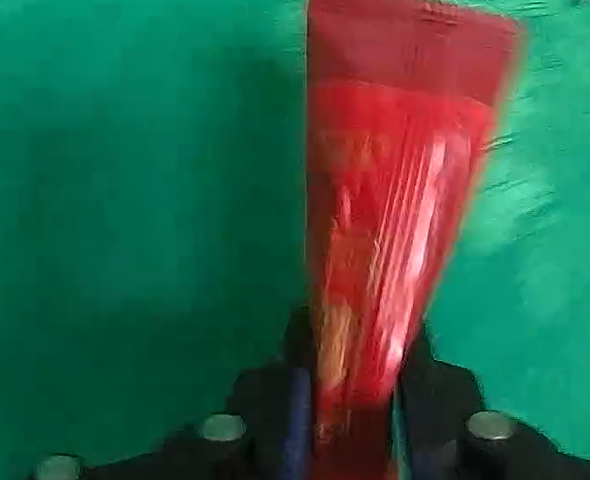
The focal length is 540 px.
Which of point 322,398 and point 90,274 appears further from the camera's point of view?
point 90,274

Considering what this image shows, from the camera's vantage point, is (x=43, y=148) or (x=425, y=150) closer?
(x=425, y=150)

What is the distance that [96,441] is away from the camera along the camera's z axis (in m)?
0.13

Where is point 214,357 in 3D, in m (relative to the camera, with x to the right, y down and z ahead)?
(-0.022, 0.032, 0.144)

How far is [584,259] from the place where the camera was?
0.555ft

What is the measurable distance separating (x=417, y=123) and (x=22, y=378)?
122 millimetres

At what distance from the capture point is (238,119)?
0.16 meters

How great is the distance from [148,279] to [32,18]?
95 mm

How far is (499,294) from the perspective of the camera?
0.16 metres

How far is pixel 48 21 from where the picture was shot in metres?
0.15

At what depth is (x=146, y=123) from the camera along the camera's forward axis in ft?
0.50

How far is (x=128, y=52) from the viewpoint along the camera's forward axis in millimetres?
157

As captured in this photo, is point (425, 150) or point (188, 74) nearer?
point (425, 150)

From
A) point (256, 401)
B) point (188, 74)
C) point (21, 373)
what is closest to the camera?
point (256, 401)

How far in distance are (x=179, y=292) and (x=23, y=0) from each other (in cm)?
11.2

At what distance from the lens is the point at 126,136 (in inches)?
5.97

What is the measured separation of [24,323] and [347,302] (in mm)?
97

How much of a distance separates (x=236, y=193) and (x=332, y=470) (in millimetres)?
86

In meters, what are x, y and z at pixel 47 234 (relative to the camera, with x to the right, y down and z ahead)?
(-0.071, 0.000, 0.143)

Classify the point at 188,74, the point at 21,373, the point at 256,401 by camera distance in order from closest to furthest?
the point at 256,401
the point at 21,373
the point at 188,74

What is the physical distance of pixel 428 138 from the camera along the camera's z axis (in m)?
0.09

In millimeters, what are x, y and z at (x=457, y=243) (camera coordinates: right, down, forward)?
(50, 2, 162)

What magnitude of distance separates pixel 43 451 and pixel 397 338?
0.10 meters
